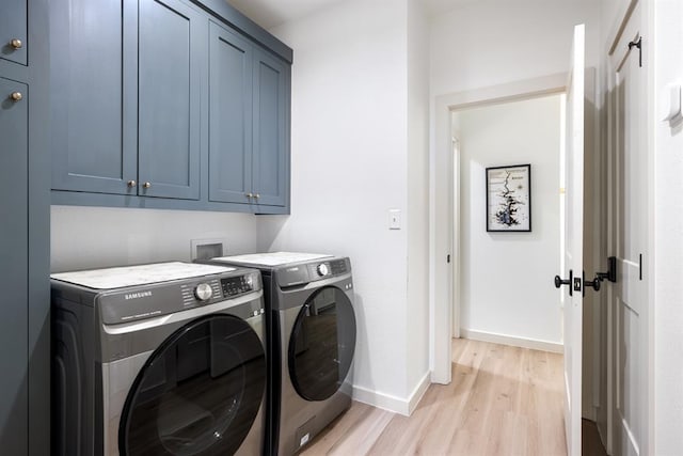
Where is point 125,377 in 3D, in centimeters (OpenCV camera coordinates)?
(-63, 44, 101)

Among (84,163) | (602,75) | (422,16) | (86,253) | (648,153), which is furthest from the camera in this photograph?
(422,16)

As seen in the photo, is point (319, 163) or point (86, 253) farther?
point (319, 163)

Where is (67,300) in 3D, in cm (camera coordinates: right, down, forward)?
(-85, 22, 107)

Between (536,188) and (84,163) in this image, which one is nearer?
(84,163)

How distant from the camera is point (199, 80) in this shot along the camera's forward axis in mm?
1810

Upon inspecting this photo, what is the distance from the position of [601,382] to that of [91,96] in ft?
9.44

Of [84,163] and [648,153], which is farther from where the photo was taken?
[84,163]

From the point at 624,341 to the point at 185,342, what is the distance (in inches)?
71.8

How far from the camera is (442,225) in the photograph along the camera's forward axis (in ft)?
8.06

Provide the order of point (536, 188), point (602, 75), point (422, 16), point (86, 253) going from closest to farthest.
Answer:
point (86, 253) → point (602, 75) → point (422, 16) → point (536, 188)

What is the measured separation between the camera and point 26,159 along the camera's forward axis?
1034 mm

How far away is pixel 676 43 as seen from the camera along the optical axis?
3.19 feet

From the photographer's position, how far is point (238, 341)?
1361 millimetres

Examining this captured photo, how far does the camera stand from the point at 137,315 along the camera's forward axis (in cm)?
105

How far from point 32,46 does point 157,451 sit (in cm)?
130

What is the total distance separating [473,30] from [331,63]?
97 cm

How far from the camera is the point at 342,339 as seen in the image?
6.44ft

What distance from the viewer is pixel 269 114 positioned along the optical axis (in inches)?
90.0

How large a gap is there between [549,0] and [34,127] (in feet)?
8.69

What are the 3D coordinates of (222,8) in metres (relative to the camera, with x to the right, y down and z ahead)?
(-0.65, -1.20, 1.90)

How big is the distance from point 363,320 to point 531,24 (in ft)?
6.98

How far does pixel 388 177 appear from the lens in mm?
2113
